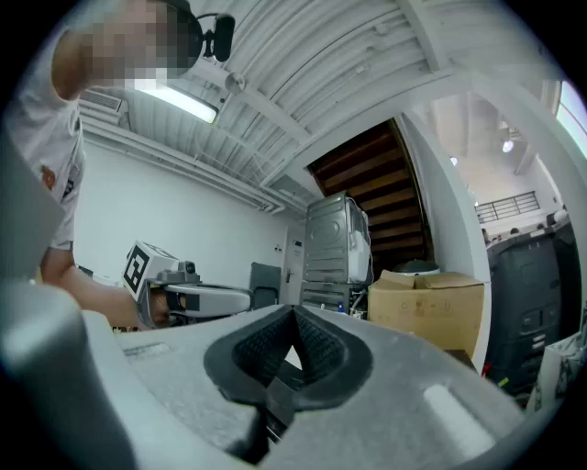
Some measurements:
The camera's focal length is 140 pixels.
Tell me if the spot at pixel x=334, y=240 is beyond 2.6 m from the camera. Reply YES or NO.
NO
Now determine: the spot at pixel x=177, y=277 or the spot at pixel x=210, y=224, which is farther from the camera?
the spot at pixel x=210, y=224
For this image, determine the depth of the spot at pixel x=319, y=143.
1.51 m
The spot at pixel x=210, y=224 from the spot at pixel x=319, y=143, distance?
2.08 m
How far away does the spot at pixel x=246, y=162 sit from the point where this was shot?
2.14 m
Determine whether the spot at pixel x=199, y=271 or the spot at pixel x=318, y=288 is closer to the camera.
the spot at pixel x=318, y=288
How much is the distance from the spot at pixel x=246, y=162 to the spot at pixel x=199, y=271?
1.95 m
